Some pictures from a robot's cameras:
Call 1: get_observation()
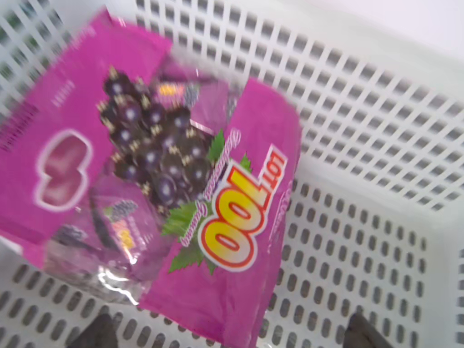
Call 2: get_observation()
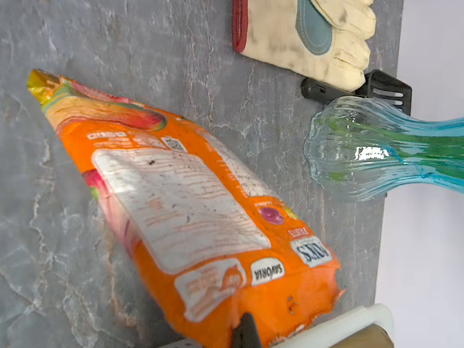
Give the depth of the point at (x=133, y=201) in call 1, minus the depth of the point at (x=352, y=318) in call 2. -101 millimetres
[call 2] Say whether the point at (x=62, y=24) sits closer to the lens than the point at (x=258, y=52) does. yes
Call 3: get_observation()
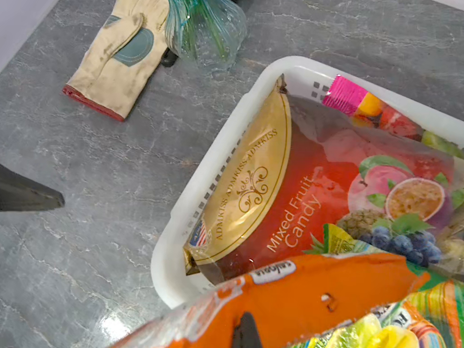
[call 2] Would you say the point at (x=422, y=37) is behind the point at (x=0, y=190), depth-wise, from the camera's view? yes
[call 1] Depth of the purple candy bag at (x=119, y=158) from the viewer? 158 millimetres
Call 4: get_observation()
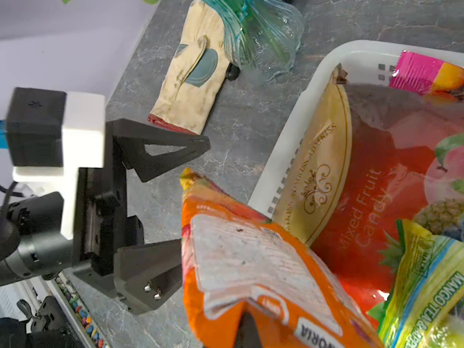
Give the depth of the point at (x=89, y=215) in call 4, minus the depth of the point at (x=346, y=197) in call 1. -35 millimetres
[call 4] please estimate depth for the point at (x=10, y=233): 200 millimetres
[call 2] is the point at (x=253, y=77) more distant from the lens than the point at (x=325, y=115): no
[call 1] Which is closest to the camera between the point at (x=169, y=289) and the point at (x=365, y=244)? the point at (x=169, y=289)
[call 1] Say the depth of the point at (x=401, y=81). 172 millimetres
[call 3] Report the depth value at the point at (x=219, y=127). 425 millimetres
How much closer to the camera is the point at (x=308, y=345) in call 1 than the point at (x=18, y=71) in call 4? 372 millimetres
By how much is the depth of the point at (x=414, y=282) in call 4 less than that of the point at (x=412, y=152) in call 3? 47 millimetres
